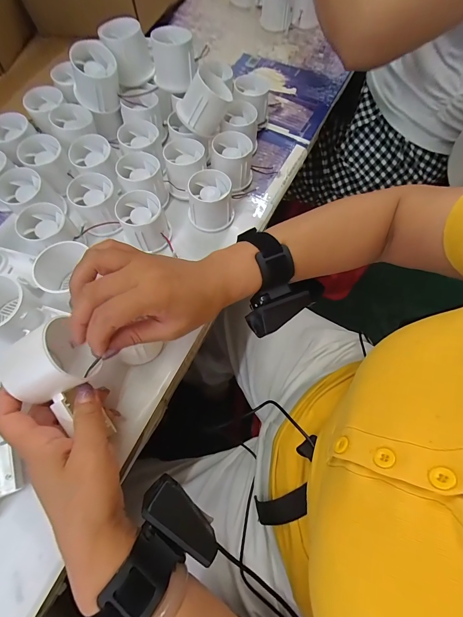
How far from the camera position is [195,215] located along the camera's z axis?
1.179 feet

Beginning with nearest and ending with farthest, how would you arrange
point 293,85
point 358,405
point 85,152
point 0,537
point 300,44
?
point 358,405 < point 0,537 < point 85,152 < point 293,85 < point 300,44

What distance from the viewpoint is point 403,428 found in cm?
18.9

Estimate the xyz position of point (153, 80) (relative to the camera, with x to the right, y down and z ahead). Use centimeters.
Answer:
(-10.6, -31.0, 39.8)

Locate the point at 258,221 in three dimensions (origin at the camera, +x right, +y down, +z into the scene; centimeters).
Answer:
(3.5, -11.3, 38.3)

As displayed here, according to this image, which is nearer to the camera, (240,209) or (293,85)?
(240,209)

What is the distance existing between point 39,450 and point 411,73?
78.8 cm

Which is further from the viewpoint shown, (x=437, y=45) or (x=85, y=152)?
(x=437, y=45)

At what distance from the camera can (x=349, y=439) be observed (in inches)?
8.19

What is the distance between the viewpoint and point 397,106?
58.1 centimetres

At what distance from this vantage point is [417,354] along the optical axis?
208 mm

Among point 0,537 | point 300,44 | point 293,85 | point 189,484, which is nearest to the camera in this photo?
point 0,537

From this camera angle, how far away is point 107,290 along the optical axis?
221mm

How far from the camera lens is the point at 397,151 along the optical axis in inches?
23.91

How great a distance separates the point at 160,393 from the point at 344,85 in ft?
1.832

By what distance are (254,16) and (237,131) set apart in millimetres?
402

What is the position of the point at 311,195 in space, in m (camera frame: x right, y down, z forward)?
(0.201, -0.284, 0.734)

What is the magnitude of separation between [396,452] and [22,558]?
0.307 meters

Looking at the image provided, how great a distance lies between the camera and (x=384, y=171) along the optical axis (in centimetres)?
63.3

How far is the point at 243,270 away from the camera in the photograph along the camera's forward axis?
0.265m

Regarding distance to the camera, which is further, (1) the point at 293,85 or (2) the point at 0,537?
(1) the point at 293,85

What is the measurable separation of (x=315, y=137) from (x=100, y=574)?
0.557m

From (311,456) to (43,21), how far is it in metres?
0.777
